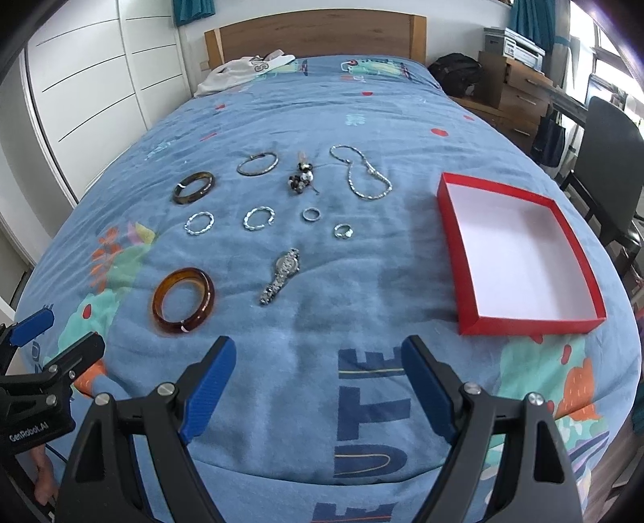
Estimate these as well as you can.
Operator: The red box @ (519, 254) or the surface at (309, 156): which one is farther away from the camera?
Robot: The surface at (309, 156).
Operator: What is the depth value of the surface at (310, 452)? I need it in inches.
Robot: 5.9 inches.
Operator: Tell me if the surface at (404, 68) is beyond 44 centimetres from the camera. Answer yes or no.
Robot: Yes.
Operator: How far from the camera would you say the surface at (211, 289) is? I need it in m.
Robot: 0.239 metres.
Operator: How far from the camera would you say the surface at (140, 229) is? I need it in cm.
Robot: 31.1 centimetres.
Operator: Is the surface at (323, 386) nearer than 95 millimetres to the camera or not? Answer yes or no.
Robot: No.
